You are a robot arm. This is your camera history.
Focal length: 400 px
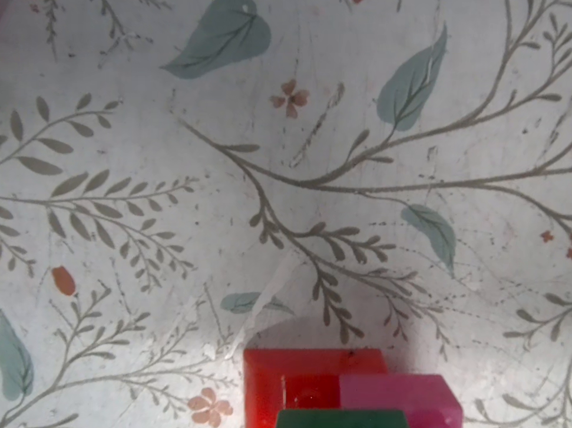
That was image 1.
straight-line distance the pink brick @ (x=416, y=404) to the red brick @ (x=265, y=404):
5 cm.
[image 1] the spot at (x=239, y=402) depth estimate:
14 cm.
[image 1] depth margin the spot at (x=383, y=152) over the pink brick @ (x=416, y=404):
3 cm.
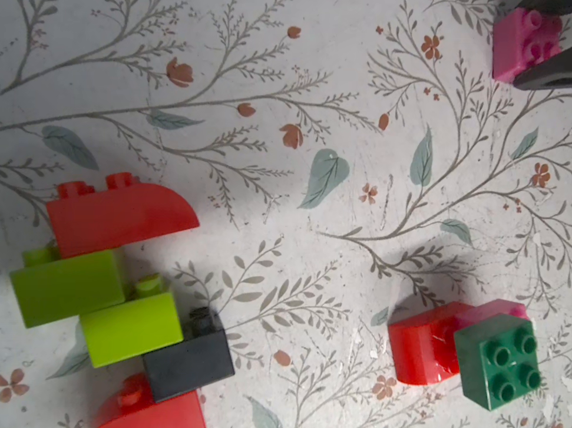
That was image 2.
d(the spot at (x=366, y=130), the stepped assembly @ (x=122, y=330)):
14 cm.
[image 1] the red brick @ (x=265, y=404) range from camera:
12 cm.
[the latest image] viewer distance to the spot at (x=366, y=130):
21 cm.
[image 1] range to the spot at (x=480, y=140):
12 cm.
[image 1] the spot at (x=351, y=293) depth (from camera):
13 cm.
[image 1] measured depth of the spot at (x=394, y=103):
13 cm.
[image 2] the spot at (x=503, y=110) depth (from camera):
23 cm.
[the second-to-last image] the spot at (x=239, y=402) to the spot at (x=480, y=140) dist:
12 cm.
